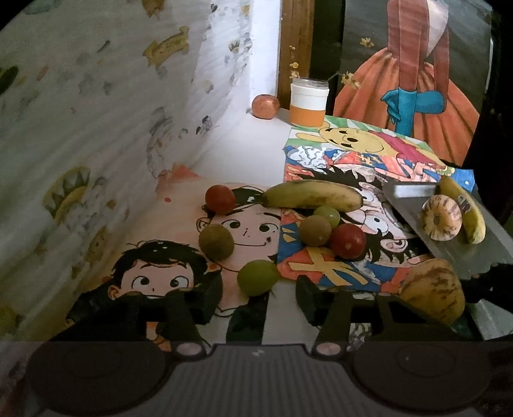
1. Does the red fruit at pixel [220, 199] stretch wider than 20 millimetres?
yes
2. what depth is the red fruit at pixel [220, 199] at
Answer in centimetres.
22.6 centimetres
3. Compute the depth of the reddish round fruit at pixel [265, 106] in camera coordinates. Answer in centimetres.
49.4 centimetres
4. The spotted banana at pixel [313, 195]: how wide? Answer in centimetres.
3.0 centimetres
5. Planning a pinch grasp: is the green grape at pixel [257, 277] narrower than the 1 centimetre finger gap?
no
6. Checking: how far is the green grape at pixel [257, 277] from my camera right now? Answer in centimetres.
15.5 centimetres
